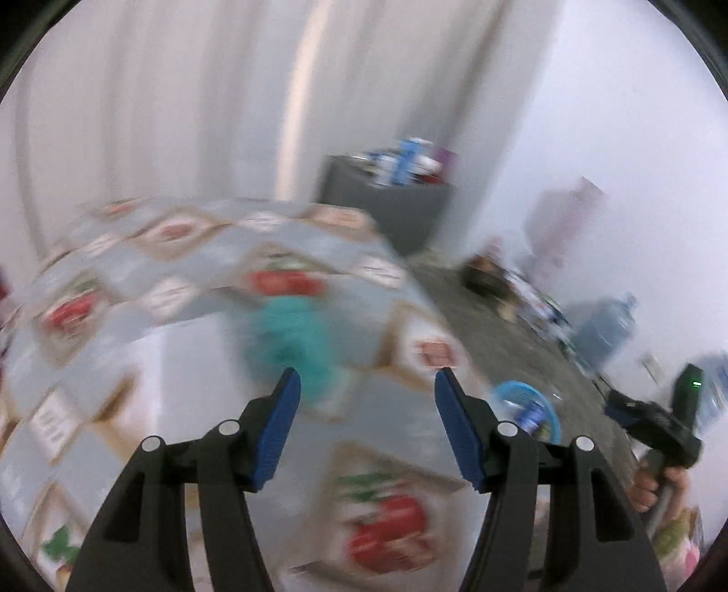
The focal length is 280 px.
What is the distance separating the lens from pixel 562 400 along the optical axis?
0.923 meters

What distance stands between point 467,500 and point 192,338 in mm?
307

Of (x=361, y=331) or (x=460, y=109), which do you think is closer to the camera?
(x=361, y=331)

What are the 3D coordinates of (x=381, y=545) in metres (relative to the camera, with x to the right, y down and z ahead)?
(0.013, 0.187, 0.157)

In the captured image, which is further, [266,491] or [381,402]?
[381,402]

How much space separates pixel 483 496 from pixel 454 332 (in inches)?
34.55

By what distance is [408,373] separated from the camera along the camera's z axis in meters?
0.288

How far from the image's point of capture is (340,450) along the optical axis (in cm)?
21.3

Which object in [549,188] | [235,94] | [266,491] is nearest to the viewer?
[266,491]

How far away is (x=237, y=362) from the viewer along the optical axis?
0.796 feet

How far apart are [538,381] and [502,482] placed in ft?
3.857

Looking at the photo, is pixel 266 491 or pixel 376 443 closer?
pixel 266 491

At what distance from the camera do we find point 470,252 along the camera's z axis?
1.410m

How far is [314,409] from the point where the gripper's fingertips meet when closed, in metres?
0.126

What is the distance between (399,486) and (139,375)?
257mm

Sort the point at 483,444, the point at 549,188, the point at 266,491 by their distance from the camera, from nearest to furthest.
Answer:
the point at 483,444 < the point at 266,491 < the point at 549,188

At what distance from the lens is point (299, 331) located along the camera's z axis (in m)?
0.234

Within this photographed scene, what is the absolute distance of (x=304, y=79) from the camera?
706 mm

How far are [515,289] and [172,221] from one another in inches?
53.90

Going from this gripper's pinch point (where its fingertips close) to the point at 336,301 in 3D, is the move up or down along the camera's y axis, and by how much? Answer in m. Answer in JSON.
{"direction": "up", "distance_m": 0.040}

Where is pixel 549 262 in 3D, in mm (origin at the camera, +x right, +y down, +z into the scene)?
(1020, -241, 1277)

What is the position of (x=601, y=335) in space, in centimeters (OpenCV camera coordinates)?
(117.8, 14.9, 101.0)

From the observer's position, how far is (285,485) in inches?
7.03

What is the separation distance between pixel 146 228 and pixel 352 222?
1.193 ft

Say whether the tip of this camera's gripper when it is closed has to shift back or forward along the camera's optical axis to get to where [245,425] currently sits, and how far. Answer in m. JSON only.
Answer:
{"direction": "back", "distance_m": 0.056}

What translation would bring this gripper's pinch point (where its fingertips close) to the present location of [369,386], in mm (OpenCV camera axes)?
(5, 44, 134)

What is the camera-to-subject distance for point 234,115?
70.8 centimetres
